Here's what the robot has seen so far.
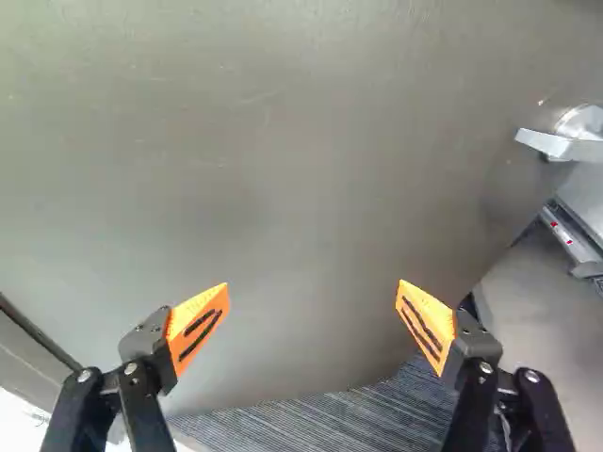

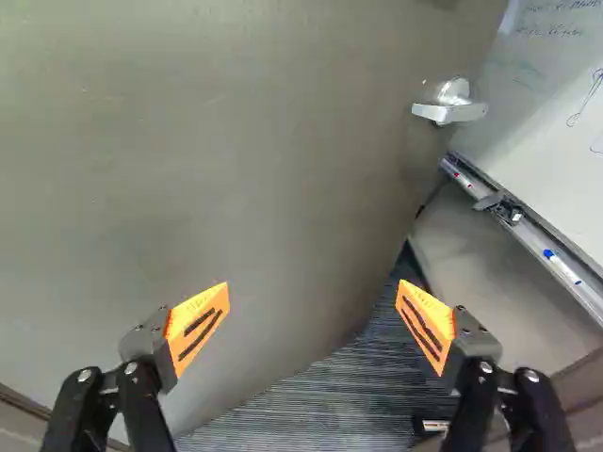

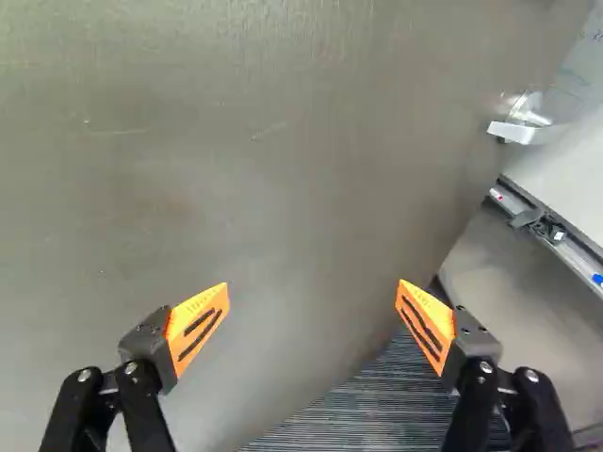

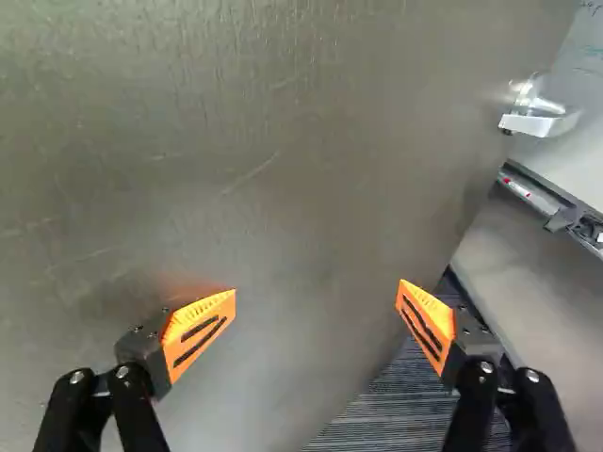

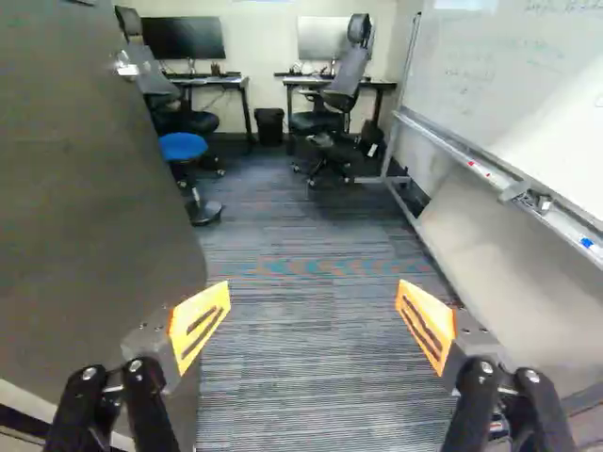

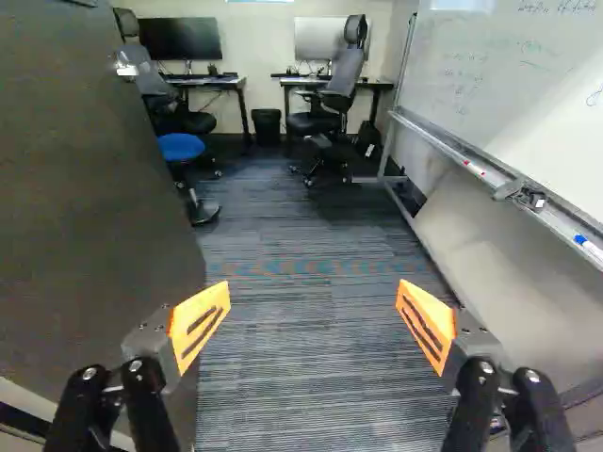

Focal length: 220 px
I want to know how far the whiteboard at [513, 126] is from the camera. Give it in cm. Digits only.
81.5
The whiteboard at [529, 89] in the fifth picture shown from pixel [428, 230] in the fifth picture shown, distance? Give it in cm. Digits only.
93.6
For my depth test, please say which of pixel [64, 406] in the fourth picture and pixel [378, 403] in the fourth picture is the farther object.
pixel [378, 403] in the fourth picture
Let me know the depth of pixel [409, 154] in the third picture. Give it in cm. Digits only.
28.4
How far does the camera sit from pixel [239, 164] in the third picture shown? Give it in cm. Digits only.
19.0
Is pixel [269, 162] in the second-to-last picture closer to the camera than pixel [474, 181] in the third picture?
no
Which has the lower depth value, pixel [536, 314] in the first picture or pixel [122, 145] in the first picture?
pixel [122, 145] in the first picture
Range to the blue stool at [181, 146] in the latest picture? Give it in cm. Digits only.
136.6
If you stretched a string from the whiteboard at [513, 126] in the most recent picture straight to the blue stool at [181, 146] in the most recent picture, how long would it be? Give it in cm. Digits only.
163.6
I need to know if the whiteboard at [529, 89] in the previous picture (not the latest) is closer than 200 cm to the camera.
yes
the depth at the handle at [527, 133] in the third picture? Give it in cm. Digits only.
30.0
